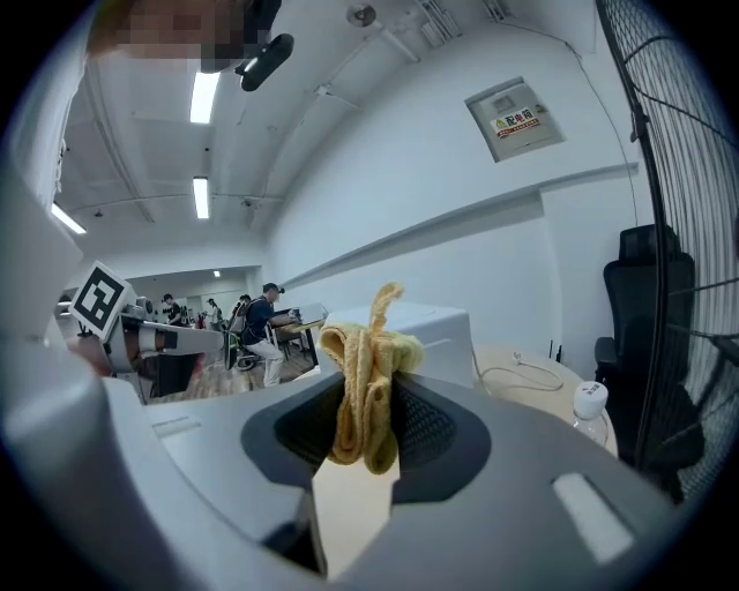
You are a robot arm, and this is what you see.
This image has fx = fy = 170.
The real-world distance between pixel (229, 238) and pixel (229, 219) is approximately 46 centimeters.
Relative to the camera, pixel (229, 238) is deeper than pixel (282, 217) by 50 centimeters.
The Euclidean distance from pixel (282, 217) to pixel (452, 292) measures 333 centimeters.
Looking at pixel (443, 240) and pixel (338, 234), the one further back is pixel (338, 234).
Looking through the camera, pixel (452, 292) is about 122 centimeters away.
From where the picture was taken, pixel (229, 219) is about 344 centimeters away.
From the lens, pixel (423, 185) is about 111 centimeters away.
